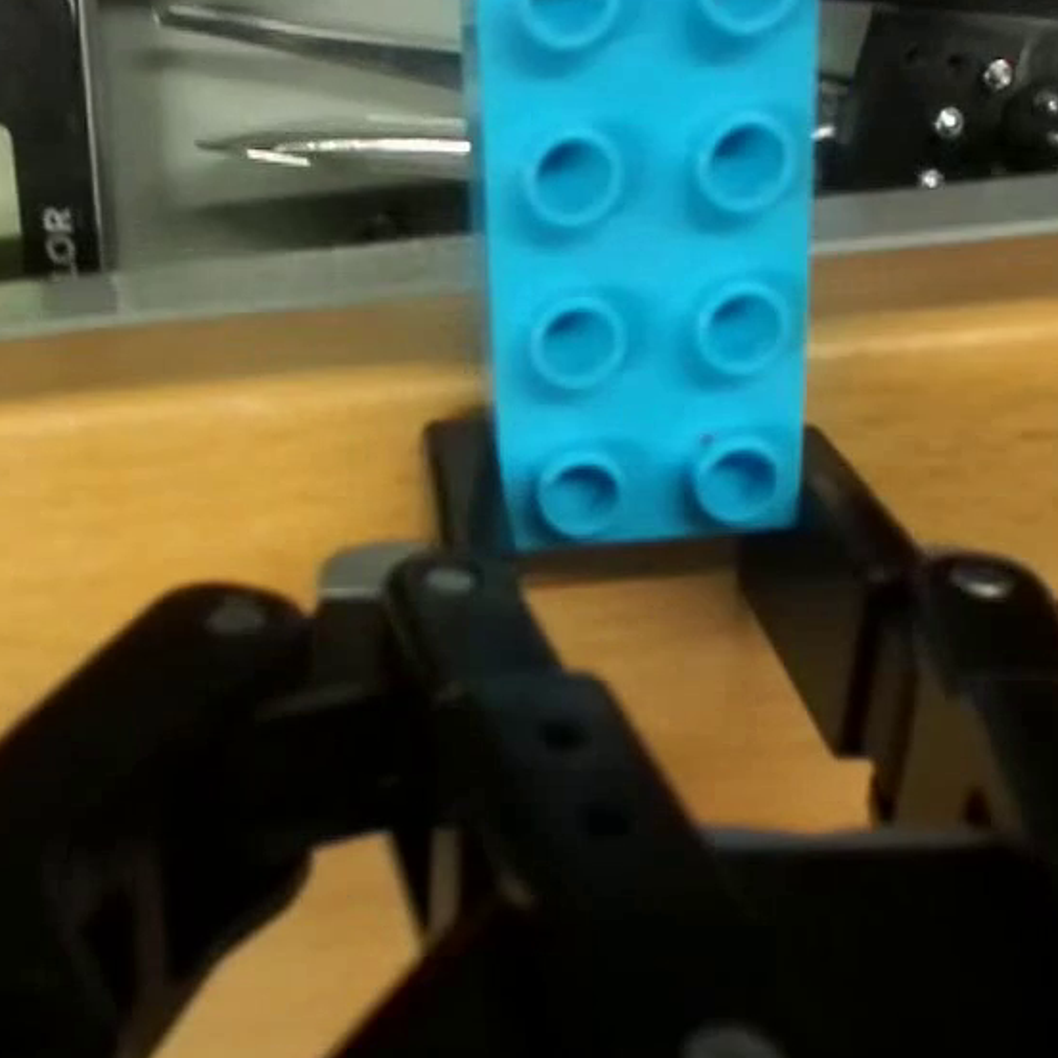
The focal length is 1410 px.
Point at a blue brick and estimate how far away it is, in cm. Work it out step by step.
Pixel: (658, 223)
Endpoints: (476, 219), (811, 219)
Apparent size = 811 − 476 = 335 px
Actual size ≈ 3.4 cm
Distance from the camera = focal length × actual size / apparent size = 1410 × 3.4 / 335 = 14.3 cm
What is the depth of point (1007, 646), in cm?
11.6
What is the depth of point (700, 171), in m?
0.14
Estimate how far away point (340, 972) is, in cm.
21.2
